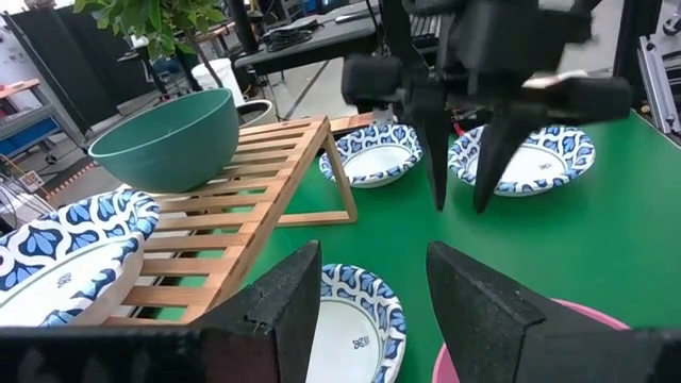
Camera-to-bowl seen at (168, 149) range?
Options: 14.2 centimetres | 31.2 centimetres
Answer: 31.2 centimetres
Is the target, the bowl seen at (168, 149), left or right of where the fingers are?
Options: right | left
Answer: left
